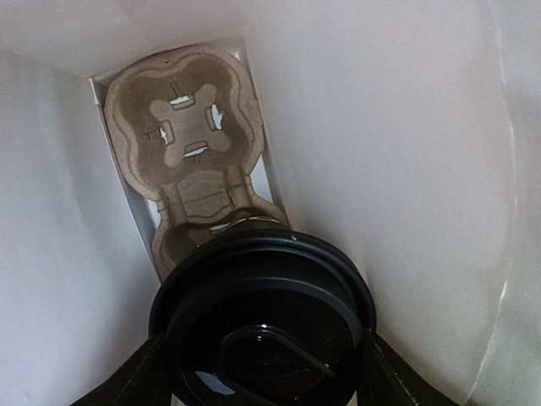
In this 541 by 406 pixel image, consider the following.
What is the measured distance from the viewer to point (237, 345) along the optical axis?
8.2 cm

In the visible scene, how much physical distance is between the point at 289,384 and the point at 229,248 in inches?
2.01

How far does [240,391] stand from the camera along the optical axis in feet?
0.269

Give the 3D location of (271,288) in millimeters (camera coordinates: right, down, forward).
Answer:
(3, 24, 81)

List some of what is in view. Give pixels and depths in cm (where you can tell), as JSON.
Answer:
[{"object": "moulded brown pulp cup carrier", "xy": [190, 127]}, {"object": "takeout coffee", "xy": [262, 317], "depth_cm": 8.2}]

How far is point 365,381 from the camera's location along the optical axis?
82 millimetres

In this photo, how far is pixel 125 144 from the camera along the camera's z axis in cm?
18.3

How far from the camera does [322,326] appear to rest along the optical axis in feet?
0.273

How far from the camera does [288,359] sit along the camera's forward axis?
0.276ft

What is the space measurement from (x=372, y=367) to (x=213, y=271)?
59 millimetres

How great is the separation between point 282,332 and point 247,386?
0.024 meters

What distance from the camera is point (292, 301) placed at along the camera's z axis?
0.270 feet

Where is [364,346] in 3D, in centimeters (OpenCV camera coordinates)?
(3.4, 4.7, 8.4)

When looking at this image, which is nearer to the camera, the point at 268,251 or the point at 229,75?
the point at 268,251

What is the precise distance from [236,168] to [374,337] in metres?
0.152

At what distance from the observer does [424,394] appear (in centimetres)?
5.3

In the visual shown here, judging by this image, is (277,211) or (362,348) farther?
(277,211)

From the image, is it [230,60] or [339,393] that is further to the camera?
[230,60]
